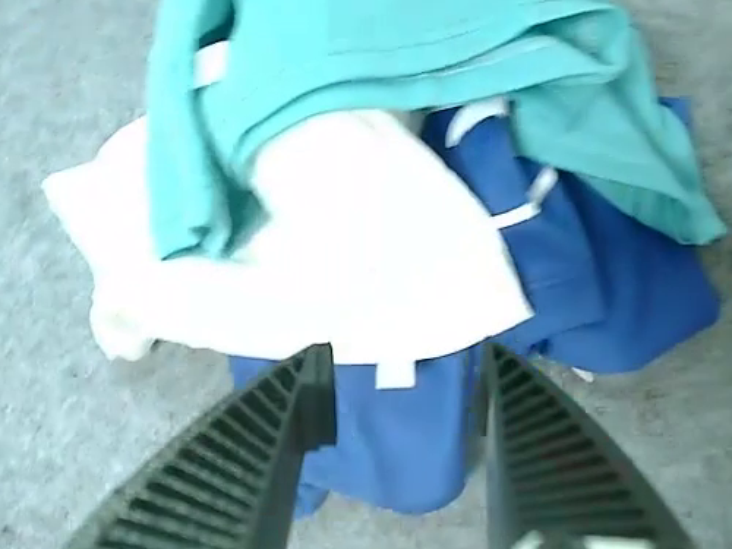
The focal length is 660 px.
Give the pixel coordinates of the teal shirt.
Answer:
(375, 16)

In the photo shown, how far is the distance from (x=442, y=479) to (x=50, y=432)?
0.637ft

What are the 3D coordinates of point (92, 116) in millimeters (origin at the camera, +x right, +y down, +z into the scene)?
(-141, -82, 341)

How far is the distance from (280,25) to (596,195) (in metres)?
0.139

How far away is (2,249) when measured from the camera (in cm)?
34.3

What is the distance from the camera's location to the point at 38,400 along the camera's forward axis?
0.329m

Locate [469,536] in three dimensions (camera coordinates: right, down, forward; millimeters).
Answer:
(43, 109, 280)

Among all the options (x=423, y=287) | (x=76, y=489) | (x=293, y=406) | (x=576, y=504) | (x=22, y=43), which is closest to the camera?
(x=576, y=504)

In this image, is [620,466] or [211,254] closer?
[620,466]

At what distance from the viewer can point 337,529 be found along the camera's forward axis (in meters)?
0.292

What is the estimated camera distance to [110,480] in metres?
0.317

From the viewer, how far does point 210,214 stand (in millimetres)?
219

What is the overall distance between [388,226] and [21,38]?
259 mm

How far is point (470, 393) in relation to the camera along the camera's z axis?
0.838 ft

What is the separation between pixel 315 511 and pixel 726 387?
179mm

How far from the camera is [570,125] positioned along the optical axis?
23.4 cm

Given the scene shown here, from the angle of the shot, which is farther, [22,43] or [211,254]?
[22,43]

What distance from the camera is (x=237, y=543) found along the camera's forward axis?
84 mm

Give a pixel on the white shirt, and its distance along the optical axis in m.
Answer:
[347,251], 0.231 m
